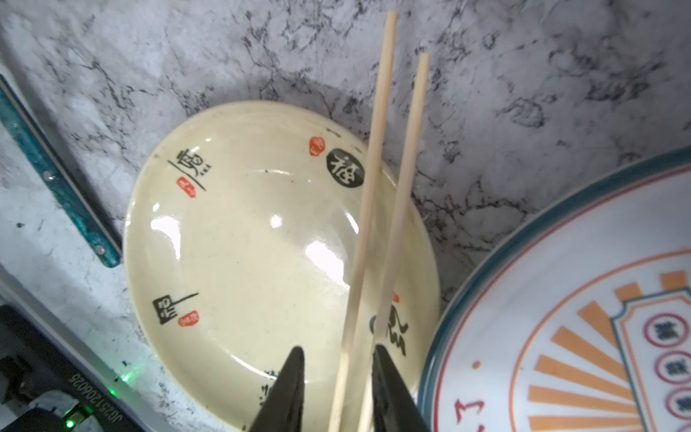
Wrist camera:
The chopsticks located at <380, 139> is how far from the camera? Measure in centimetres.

I'd say 10.9 centimetres.

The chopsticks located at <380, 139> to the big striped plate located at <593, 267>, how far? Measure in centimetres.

Approximately 8.7 centimetres.

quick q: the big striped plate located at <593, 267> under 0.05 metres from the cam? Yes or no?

No

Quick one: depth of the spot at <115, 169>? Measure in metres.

Roughly 0.148 metres.

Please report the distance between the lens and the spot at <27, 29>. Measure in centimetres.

Roughly 14.4 centimetres.

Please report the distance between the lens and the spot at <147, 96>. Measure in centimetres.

13.5 centimetres, roughly.

